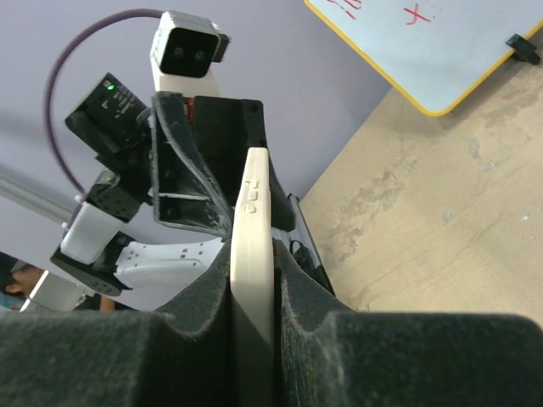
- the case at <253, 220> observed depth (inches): 4
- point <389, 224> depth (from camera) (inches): 20
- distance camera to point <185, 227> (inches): 10
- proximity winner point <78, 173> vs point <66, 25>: point <66, 25>
